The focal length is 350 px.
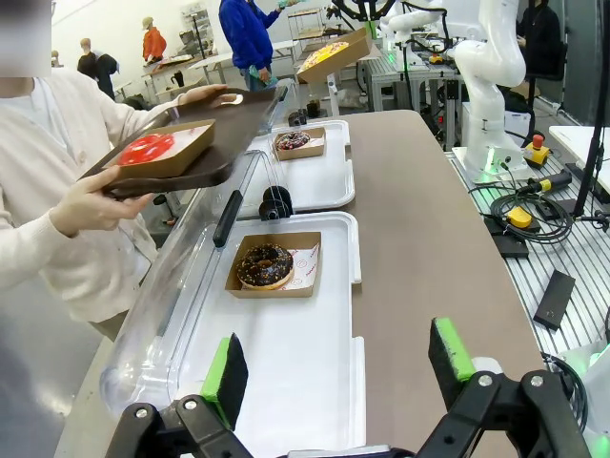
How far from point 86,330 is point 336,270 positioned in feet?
6.04

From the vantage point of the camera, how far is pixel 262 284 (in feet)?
1.72

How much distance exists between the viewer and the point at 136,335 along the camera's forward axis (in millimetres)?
302

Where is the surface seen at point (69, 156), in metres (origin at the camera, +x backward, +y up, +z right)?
(-0.515, 0.140, -0.427)

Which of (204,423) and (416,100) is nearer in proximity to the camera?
(204,423)

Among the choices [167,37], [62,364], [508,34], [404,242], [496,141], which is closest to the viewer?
[404,242]

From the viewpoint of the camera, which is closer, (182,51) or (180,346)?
(180,346)

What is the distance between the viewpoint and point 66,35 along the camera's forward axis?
3.40 m

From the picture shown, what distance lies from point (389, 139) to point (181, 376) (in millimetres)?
770

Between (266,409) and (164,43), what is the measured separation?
4667mm

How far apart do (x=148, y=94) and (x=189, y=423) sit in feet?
15.63

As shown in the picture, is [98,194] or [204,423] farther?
[98,194]

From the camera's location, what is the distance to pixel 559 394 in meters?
0.07

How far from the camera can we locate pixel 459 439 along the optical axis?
6.9 cm

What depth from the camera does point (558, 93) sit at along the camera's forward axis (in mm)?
2897

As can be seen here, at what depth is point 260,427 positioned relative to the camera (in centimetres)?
36.8

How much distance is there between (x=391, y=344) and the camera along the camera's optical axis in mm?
437

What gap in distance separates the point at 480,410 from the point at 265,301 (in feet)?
1.53

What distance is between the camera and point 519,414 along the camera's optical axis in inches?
3.22

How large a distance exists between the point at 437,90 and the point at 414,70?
2.059ft

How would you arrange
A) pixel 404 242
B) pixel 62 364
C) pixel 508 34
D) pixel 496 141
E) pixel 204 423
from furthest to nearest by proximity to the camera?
pixel 62 364 → pixel 496 141 → pixel 508 34 → pixel 404 242 → pixel 204 423

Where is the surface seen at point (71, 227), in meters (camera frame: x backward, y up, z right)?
(-0.380, 0.008, -0.305)

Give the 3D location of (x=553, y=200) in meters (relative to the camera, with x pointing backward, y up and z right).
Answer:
(-0.768, 0.090, 0.677)
